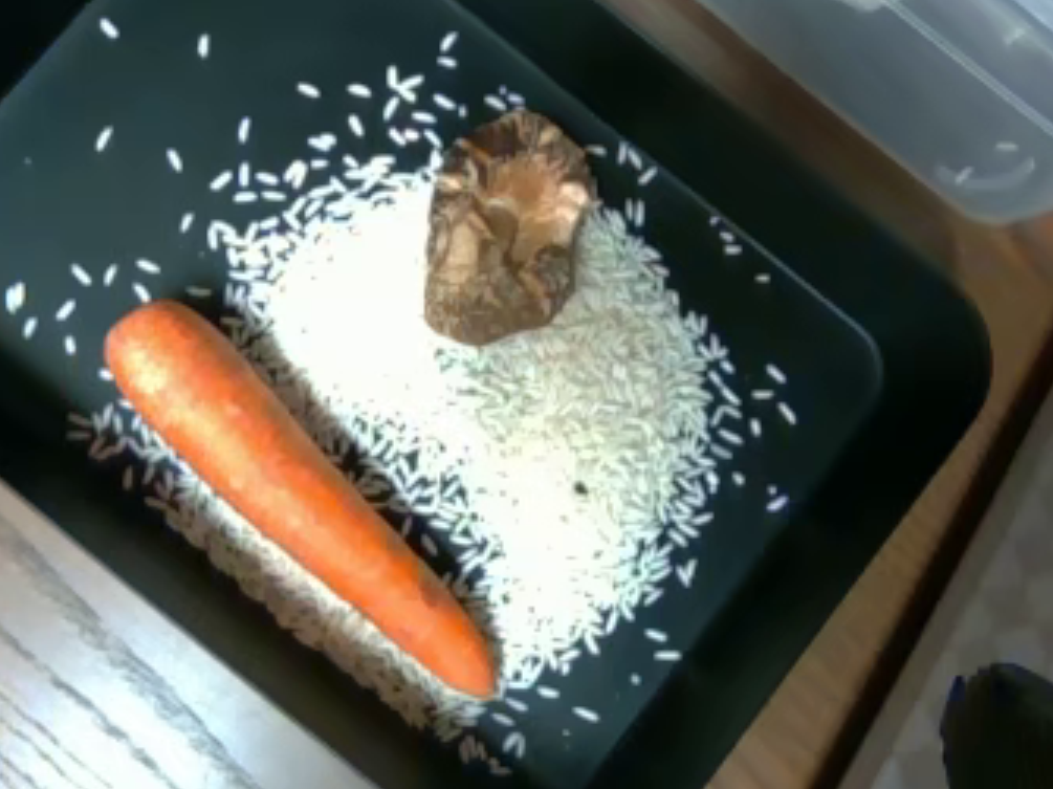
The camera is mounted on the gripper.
Estimate how far from the lens the carrot is. Answer in millimetres. 253 millimetres
the carrot, width
Answer in millimetres. 24 millimetres
Looking at this picture, how long is the carrot? Answer in millimetres. 135 millimetres
